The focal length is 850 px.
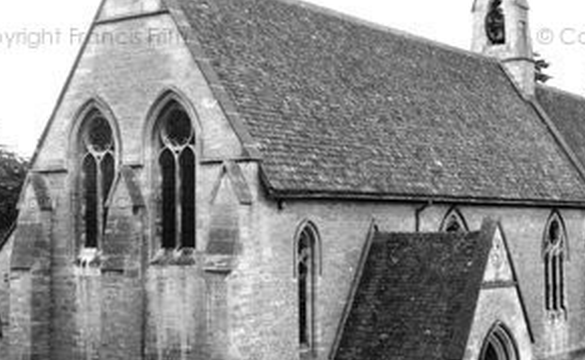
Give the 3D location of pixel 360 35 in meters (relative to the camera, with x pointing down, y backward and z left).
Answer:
(-4.57, -27.07, -2.18)

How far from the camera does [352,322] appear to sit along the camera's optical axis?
2063 cm

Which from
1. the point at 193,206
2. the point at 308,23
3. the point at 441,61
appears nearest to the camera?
the point at 193,206

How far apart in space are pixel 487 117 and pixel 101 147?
42.9ft

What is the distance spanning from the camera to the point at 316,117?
21595 millimetres

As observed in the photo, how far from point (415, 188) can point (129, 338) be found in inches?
316

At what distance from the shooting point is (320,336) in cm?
2011

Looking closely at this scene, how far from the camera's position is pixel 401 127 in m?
23.9

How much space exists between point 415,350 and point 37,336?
30.2 ft

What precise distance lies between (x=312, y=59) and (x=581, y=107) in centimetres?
1772

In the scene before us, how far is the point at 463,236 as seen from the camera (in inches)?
797

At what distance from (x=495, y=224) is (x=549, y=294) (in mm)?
8609

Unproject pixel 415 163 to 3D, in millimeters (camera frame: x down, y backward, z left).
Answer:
(-439, -22986, -3327)

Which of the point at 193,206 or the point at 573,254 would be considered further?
the point at 573,254

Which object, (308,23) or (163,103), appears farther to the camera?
(308,23)

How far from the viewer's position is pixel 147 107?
20.3 metres

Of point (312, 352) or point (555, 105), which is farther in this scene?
point (555, 105)

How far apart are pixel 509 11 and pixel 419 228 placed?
1405 cm

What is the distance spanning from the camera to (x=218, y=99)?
62.4 feet

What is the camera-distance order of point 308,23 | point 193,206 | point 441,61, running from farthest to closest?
point 441,61
point 308,23
point 193,206

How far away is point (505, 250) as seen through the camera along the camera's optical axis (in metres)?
20.1

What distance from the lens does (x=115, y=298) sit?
19.9m

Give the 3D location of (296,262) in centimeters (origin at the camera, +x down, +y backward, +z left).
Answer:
(188, -1953, -11)
